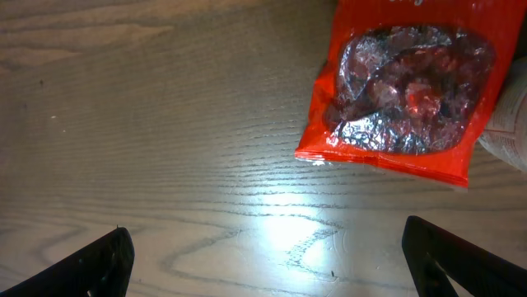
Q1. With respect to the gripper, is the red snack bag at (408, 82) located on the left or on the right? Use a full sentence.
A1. In this image, the red snack bag at (408, 82) sits on the gripper's right.

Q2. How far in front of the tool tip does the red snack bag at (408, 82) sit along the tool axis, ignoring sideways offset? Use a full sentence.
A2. Along the gripper's pointing direction, the red snack bag at (408, 82) lies ahead of the fingertips by 7.9 cm.

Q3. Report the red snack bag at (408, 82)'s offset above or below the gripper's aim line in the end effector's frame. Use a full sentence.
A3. The up/down move of the end effector in its own frame that lines it up with the red snack bag at (408, 82) is 4.3 cm up.

